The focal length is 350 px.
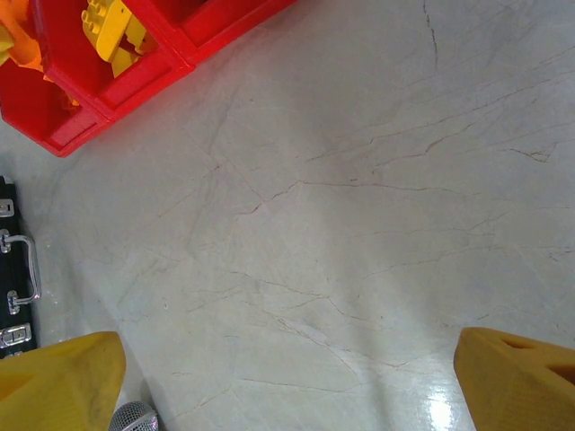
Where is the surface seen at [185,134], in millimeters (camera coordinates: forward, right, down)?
(326, -90, -76)

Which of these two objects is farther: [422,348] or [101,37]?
[101,37]

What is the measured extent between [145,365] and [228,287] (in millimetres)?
173

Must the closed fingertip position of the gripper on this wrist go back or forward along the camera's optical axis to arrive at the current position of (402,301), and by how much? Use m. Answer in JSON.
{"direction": "forward", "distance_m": 0.130}

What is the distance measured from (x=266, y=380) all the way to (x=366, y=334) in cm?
10.5

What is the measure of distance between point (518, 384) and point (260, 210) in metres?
0.23

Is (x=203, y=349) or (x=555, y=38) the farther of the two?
(x=203, y=349)

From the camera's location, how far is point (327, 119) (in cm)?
24.2

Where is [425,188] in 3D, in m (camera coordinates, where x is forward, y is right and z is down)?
(0.209, 0.084, -0.017)

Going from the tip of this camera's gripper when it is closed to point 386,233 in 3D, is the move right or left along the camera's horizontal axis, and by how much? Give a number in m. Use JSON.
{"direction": "right", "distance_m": 0.064}

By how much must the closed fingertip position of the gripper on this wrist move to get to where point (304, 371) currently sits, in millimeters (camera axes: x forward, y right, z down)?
(177, 14, 84)

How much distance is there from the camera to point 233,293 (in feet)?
1.00

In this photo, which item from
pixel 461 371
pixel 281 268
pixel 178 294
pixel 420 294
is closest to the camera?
pixel 461 371

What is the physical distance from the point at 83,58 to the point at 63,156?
0.459 ft

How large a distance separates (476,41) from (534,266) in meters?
0.12

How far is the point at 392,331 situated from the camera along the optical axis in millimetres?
227

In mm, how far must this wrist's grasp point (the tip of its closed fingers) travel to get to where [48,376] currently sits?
53

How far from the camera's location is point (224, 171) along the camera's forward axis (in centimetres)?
30.1

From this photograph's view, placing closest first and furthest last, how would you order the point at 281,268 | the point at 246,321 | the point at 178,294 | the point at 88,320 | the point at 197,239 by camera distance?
the point at 281,268 → the point at 246,321 → the point at 197,239 → the point at 178,294 → the point at 88,320

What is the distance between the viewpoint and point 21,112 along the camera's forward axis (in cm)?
37.9

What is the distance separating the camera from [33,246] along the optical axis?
540 millimetres

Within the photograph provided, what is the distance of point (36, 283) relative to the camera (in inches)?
21.08

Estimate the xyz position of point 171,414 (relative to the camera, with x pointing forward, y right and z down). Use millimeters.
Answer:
(372, -119, 211)

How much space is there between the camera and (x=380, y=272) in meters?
0.23

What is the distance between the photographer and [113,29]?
30.0 cm

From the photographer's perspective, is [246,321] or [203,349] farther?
[203,349]
